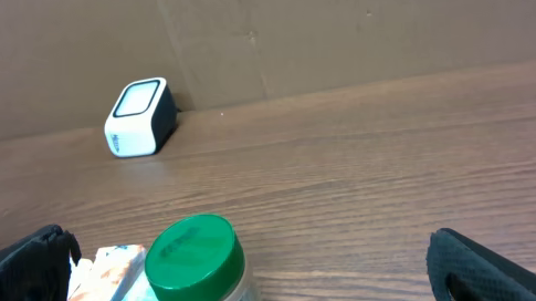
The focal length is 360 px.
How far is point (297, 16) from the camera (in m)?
0.585
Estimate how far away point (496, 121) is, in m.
0.426
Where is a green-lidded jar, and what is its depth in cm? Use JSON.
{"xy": [198, 270], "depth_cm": 22.8}
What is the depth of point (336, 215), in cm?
35.7
